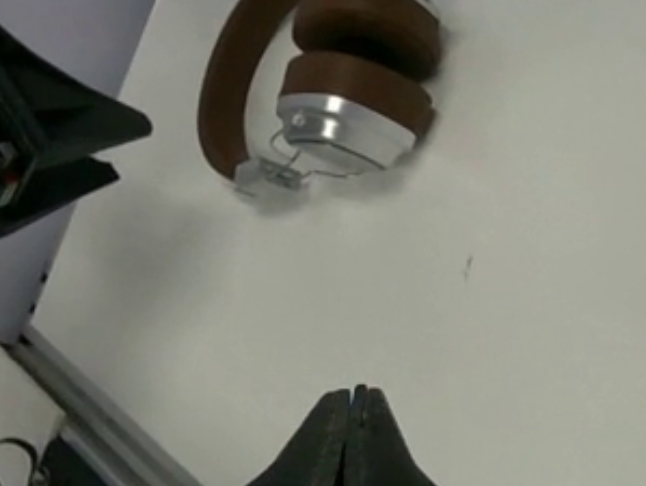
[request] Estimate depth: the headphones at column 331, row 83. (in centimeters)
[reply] Approx. 43.1cm
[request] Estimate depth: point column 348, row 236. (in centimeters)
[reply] Approx. 49.0cm
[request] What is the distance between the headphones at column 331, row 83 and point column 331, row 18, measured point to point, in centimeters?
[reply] Approx. 3.8cm
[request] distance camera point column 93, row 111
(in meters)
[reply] Approx. 0.473m
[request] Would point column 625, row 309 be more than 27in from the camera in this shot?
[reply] No
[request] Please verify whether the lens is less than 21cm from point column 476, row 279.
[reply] No
